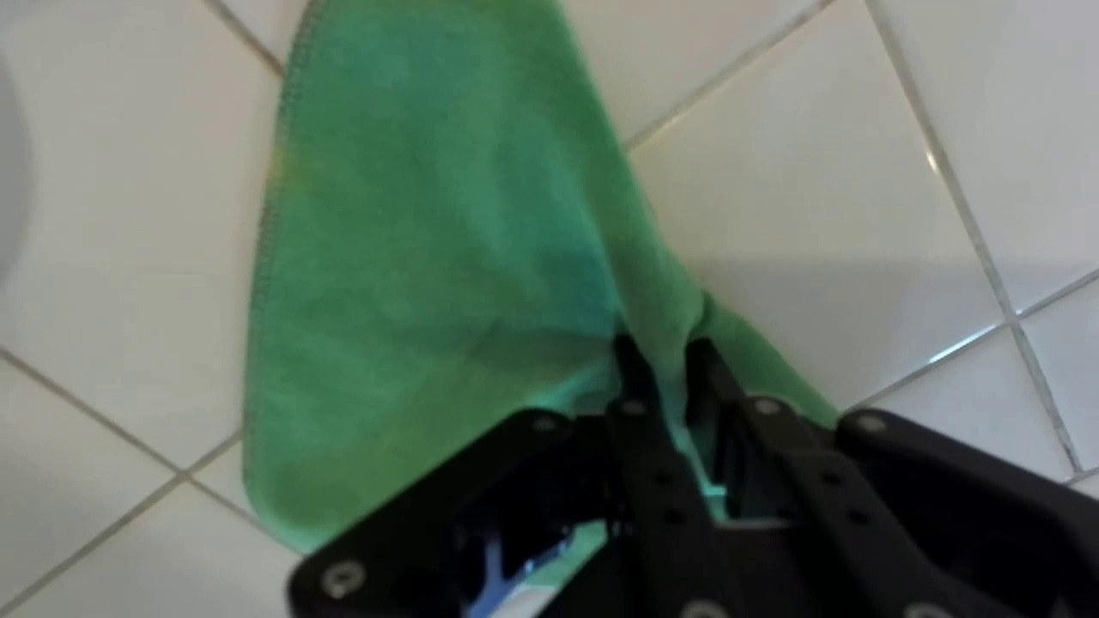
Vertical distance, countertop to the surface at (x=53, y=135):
0.0 centimeters
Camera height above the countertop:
14.9 centimeters
